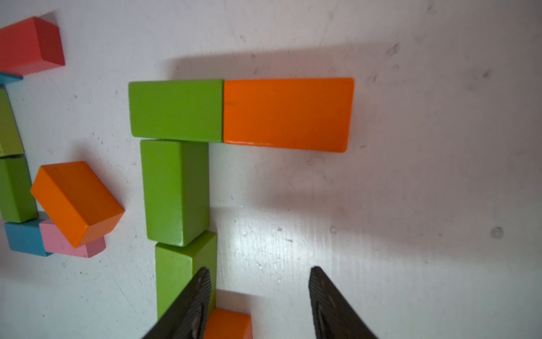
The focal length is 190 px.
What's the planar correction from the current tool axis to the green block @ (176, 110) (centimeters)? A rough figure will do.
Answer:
The in-plane displacement from the gripper axis to the green block @ (176, 110) amounts to 5 centimeters left and 7 centimeters up.
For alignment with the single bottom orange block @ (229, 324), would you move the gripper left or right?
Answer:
For alignment with the single bottom orange block @ (229, 324), the direction of travel is left.
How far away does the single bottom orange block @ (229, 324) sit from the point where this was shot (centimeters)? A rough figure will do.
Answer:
The single bottom orange block @ (229, 324) appears at a camera distance of 14 centimeters.
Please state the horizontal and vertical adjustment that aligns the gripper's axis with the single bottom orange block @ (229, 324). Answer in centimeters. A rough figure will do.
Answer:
Aligning the claw with the single bottom orange block @ (229, 324) in the tool frame takes 3 centimeters left and 7 centimeters down.
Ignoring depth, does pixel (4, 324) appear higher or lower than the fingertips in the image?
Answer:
In the image, pixel (4, 324) appears lower than the fingertips.
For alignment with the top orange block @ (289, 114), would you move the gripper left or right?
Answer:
To line up with the top orange block @ (289, 114), the gripper must shift right.
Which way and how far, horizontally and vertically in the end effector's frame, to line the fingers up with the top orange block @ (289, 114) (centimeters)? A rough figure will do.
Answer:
In the gripper's own frame, pointing the fingers straight at the top orange block @ (289, 114) calls for a shift of 1 centimeter right and 7 centimeters up.
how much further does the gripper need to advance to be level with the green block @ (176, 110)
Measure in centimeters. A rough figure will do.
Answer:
The fingertips would come level with the green block @ (176, 110) after a forward move of 4 centimeters.
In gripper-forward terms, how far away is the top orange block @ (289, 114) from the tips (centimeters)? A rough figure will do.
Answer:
The approach depth from the fingertips to the top orange block @ (289, 114) is about 3 centimeters.
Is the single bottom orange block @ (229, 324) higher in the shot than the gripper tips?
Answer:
No.
